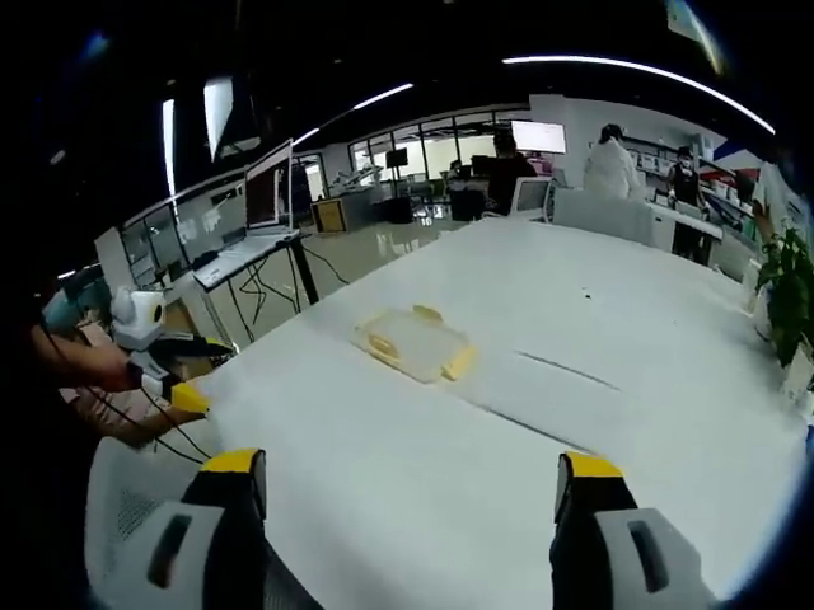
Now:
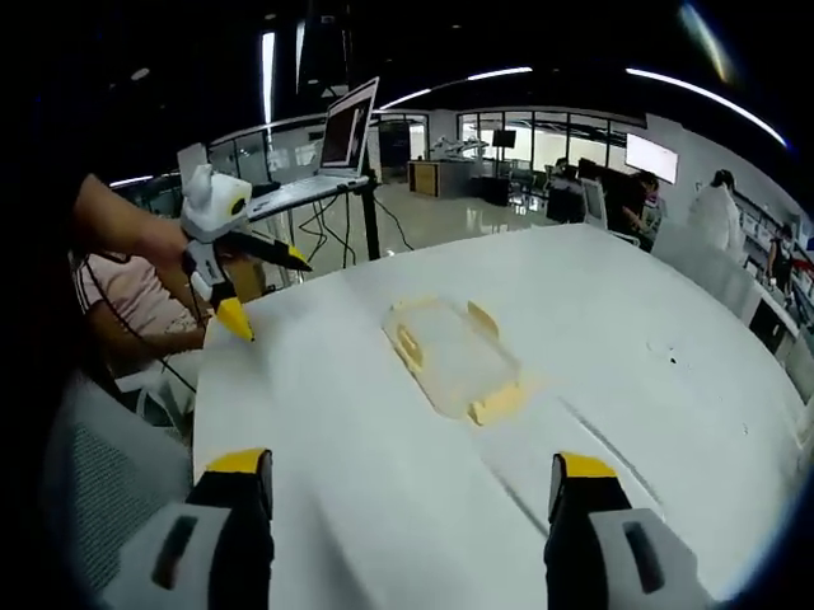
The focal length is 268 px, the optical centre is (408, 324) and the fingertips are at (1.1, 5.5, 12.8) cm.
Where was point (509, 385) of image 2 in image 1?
[462, 348]
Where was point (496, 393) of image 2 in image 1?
[457, 356]
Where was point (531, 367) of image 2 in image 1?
[476, 333]
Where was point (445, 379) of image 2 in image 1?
[418, 360]
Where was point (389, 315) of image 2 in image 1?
[356, 333]
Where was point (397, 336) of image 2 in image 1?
[370, 344]
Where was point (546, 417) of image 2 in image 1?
[500, 361]
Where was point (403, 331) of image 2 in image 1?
[376, 338]
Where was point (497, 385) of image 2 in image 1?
[455, 351]
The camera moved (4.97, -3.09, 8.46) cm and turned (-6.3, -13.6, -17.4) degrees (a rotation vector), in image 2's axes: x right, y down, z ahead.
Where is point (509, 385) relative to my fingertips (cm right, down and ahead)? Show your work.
Match in image 1: (462, 348)
Lens distortion: small
Without the rotation = (462, 348) rotated by (6.3, 13.6, 17.4) degrees = (525, 346)
Parallax in y = 346 - 385 = -39 px
Pixels from centre = 346 - 324 = 22 px
Depth = (focal length * move down - pixels from centre * move ahead) / parallax = (268 * (-3.09) - 22 * 8.46) / (-39) = (-828.12 - 186.12) / (-39) = -1014.24 / (-39) = 26.0 cm
Right of the camera ≈ 10.4 cm
Down from the camera ≈ 6.3 cm
Offset = (right, down, depth) - fingertips = (10.4, 6.3, 26.0) - (1.1, 5.5, 12.8) = (9.3, 0.8, 13.2) cm
Between the fingers? no
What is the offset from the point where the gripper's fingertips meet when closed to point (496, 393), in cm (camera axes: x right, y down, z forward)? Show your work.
Match in image 1: (457, 356)
Lens distortion: too large to triangulate
Depth by eye ≈ 24.0 cm
Right of the camera ≈ 8.4 cm
Down from the camera ≈ 6.6 cm
Offset = (right, down, depth) - fingertips = (8.4, 6.6, 24.0) - (1.1, 5.5, 12.8) = (7.3, 1.1, 11.2) cm
Between the fingers? no
